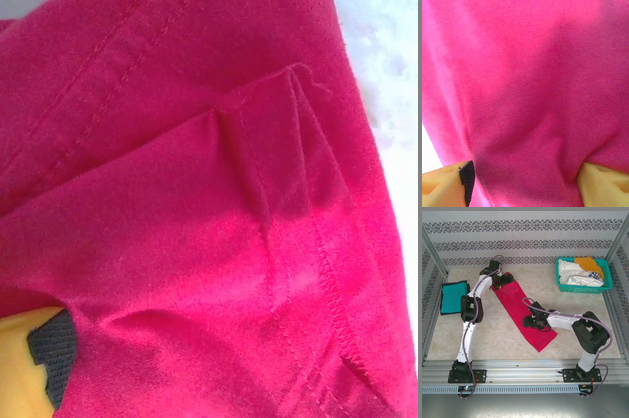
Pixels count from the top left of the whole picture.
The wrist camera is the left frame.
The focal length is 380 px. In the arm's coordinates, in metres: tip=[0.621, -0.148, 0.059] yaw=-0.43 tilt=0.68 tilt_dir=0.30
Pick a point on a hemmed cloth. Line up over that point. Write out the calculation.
Hemmed cloth: pixel (187, 198)
Spot straight below the gripper: (213, 304)
Gap right in the image ≈ -0.008 m
Gap up in the image ≈ 0.032 m
Image right, in the arm's axes = (cos(yaw), sin(yaw)) = (cos(-0.43), sin(-0.43)) = (0.909, -0.417)
Image up, in the arm's axes = (-sin(yaw), cos(yaw)) = (0.417, 0.909)
Move = gap right · image right + gap up · image up = -0.008 · (0.909, -0.417) + 0.032 · (0.417, 0.909) = (0.006, 0.032) m
New position = tip + move = (0.621, -0.148) + (0.006, 0.032) = (0.627, -0.116) m
Length of the move = √(0.006² + 0.032²) = 0.033 m
Lined up before moving (within 0.02 m)? 0.033 ≥ 0.02, so no
